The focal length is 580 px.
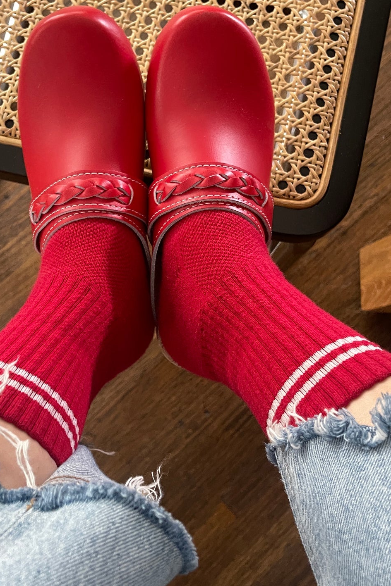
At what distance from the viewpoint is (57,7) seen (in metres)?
0.55

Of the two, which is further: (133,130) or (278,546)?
(278,546)

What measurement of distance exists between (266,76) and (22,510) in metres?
0.44

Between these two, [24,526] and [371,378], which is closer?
[24,526]

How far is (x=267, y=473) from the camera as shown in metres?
0.84

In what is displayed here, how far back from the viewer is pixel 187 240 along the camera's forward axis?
62 cm

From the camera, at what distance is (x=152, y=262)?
644 mm

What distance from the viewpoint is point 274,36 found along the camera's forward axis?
1.80 ft

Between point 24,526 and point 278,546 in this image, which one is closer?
point 24,526

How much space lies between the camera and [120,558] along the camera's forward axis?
324 millimetres

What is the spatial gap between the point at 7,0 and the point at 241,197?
0.97 ft

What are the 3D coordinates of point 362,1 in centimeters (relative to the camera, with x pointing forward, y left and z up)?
(54, -16, 27)

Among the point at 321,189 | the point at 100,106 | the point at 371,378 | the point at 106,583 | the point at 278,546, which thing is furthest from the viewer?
the point at 278,546

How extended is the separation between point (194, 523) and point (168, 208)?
0.46 metres

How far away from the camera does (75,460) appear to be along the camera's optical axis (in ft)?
1.38

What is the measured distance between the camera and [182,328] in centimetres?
61

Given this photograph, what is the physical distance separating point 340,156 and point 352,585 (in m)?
0.35

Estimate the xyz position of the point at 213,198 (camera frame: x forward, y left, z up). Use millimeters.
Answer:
(616, -19, 101)

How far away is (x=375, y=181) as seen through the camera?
92cm

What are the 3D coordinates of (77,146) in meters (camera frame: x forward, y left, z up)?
(0.63, 0.13, 0.16)

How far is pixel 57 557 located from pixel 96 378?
0.27 meters

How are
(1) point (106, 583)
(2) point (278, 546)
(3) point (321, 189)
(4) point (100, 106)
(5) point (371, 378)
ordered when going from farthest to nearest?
(2) point (278, 546) > (4) point (100, 106) > (3) point (321, 189) > (5) point (371, 378) > (1) point (106, 583)

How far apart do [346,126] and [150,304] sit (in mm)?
283
